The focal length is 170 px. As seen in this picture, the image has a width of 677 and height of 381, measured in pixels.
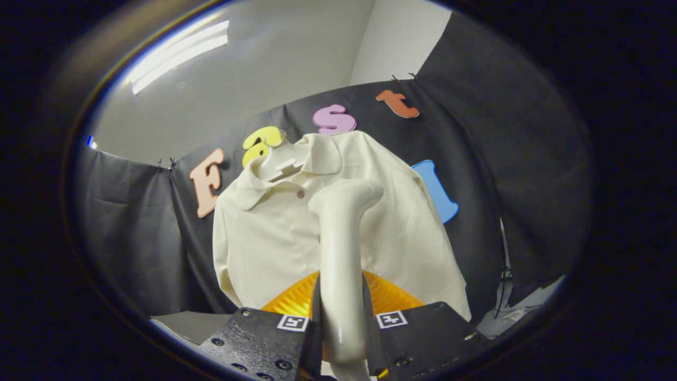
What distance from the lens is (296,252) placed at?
0.26 metres

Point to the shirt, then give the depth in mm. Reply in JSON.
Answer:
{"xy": [264, 238], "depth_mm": 270}

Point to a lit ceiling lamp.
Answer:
(180, 53)

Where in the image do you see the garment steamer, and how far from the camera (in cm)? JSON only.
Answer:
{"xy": [341, 254], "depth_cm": 12.2}

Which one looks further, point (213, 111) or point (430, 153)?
point (213, 111)

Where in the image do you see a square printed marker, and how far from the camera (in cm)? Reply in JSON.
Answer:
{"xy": [391, 318], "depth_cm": 6.0}

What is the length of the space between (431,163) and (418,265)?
1.998ft

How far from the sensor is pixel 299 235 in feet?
0.89

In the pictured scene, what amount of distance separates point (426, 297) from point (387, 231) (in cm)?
15.1

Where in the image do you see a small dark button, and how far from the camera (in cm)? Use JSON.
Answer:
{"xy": [301, 194], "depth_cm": 29.9}

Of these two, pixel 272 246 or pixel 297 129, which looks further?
pixel 297 129

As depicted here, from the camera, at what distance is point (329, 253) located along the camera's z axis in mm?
125

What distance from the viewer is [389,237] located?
0.27 m

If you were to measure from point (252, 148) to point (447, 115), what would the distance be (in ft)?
3.56

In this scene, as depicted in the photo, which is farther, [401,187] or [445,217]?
[445,217]

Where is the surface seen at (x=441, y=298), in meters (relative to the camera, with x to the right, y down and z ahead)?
(0.165, 0.192, 0.205)

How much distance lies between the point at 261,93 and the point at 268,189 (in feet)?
7.20

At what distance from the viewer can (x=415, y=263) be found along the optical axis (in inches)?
9.66

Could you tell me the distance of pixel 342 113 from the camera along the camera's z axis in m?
0.83

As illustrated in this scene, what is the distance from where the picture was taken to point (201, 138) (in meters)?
1.61

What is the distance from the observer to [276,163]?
1.124 feet

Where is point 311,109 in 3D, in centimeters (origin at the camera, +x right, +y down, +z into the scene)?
(-17.1, -55.8, 83.7)

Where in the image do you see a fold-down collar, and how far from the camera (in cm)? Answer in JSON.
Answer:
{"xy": [322, 156], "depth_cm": 33.4}
